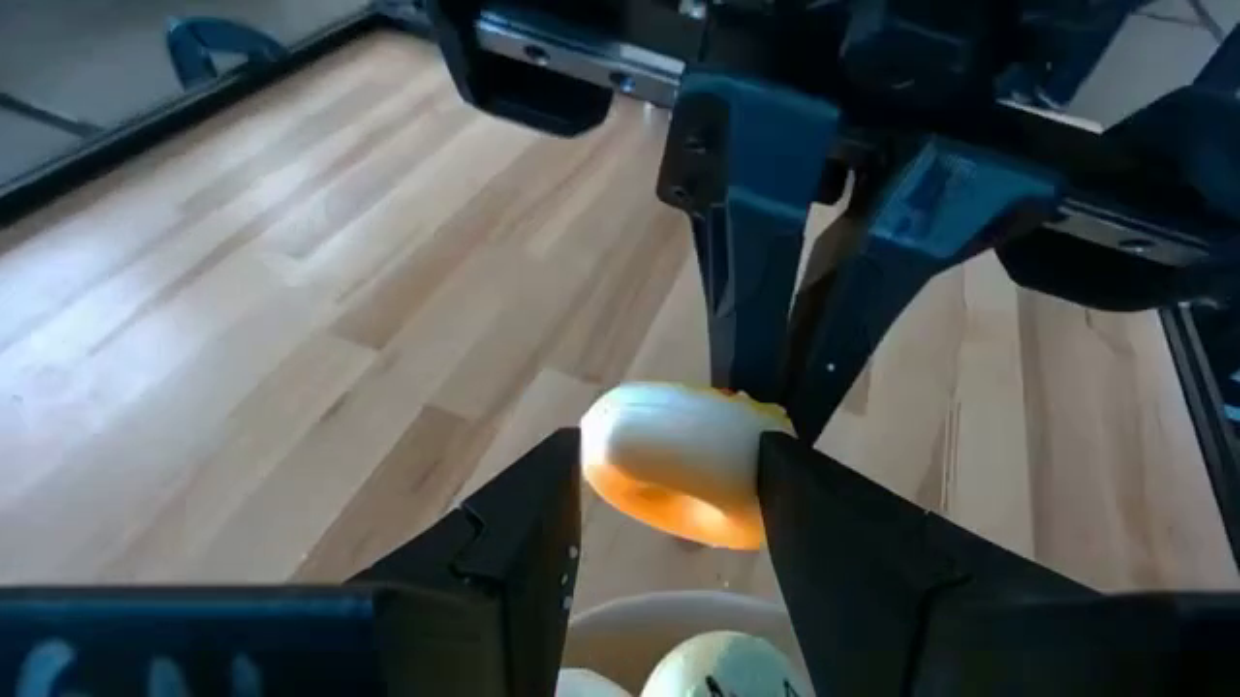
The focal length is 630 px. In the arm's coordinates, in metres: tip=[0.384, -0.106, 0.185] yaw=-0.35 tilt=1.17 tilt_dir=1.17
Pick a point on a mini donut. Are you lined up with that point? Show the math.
Mini donut: at (669, 434)
Going straight down, the gripper lands at: (679, 475)
Offset right in the picture ~ -0.002 m
Offset up in the picture ~ 0.007 m
Picture right, in the arm's axes = (cos(yaw), sin(yaw)) = (cos(-0.35), sin(-0.35)) = (0.939, -0.343)
Picture up, in the arm's axes = (-sin(yaw), cos(yaw)) = (0.343, 0.939)
Move = offset right * picture right + offset up * picture up = -0.002 * (0.939, -0.343) + 0.007 * (0.343, 0.939) = (0.001, 0.007) m
New position = tip + move = (0.384, -0.106) + (0.001, 0.007) = (0.385, -0.099) m
Distance to move = sqrt(0.001**2 + 0.007**2) = 0.007 m
Lined up (within 0.02 m)? 0.007 < 0.02, so yes
